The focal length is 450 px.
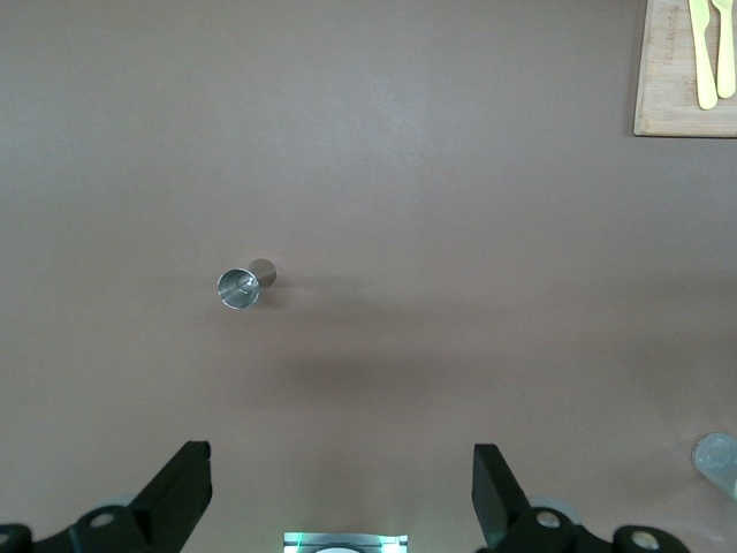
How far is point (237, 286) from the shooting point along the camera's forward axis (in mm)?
528

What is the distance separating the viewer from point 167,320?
0.640 meters

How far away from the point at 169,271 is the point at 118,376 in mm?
183

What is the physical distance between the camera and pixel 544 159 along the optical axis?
1.967 feet

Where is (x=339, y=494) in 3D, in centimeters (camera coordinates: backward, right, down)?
(-70.0, -5.3, 33.6)

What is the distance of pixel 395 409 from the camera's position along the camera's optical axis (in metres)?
0.671

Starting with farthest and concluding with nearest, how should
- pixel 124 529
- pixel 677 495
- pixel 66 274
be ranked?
pixel 677 495, pixel 66 274, pixel 124 529

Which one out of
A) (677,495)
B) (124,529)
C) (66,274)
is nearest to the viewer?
(124,529)

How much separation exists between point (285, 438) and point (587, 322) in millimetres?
483

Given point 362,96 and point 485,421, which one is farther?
point 485,421

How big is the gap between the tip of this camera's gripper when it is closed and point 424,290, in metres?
0.481

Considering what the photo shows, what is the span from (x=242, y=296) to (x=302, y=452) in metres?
0.295

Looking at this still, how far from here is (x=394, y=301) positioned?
638 millimetres

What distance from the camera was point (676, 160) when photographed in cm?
60.1

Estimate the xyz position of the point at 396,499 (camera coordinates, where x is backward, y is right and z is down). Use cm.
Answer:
(-70.2, 3.8, 34.5)

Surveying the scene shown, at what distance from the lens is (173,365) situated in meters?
0.654

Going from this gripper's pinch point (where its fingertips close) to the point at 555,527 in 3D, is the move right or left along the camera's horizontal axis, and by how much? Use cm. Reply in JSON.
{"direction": "right", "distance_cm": 5.2}

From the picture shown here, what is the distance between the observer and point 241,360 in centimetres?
65.3

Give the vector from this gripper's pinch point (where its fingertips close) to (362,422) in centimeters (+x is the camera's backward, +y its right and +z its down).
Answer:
(-51.1, -0.5, 15.1)

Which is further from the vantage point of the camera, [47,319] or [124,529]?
[47,319]

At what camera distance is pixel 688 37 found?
554mm

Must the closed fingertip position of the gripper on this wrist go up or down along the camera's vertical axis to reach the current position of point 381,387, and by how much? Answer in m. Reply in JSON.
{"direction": "down", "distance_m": 0.096}

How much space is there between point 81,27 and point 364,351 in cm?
56.3

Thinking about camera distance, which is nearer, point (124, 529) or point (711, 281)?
point (124, 529)

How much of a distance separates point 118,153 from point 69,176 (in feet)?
0.247

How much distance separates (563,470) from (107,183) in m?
0.792

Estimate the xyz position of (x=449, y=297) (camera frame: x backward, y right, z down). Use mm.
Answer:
(-637, 110, 24)
